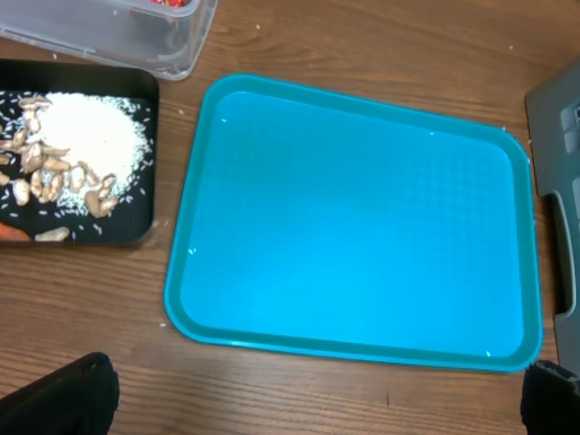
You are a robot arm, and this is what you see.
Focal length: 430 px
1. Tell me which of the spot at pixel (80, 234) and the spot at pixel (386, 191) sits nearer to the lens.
The spot at pixel (80, 234).
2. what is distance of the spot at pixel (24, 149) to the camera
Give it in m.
0.441 meters.
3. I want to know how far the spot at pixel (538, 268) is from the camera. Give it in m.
0.488 meters.
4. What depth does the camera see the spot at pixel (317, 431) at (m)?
0.407 meters.
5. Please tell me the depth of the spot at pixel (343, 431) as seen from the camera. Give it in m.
0.410 meters.
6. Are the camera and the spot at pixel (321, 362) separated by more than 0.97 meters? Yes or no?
No.
